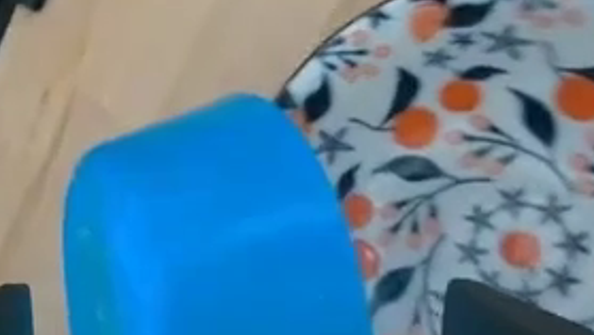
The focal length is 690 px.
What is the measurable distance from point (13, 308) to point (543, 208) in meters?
0.143

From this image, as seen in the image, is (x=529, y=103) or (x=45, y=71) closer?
(x=529, y=103)

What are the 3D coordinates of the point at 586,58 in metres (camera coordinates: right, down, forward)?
(0.062, -0.023, 0.164)

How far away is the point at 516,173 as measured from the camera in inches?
7.55

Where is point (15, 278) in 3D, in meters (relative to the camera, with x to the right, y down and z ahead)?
(-0.129, 0.051, 0.298)

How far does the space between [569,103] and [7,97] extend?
240 mm

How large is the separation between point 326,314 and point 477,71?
2.88 inches

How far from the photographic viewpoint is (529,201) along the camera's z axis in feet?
0.627

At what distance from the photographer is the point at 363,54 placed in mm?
172

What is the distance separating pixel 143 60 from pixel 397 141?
0.405 feet

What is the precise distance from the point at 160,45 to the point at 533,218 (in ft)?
0.501

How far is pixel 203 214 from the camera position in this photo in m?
0.152

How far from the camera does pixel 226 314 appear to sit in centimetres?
14.6

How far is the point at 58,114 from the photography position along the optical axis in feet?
0.961

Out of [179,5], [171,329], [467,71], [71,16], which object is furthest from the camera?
[71,16]

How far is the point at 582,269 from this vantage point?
18.5 cm

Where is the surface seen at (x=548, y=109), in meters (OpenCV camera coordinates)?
(0.060, -0.014, 0.182)

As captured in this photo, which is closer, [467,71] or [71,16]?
[467,71]

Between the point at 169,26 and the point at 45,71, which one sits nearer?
the point at 169,26

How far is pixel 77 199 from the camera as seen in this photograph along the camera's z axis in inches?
6.84

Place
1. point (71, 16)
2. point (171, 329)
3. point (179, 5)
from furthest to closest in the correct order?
point (71, 16), point (179, 5), point (171, 329)

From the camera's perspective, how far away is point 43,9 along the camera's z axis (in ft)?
0.996
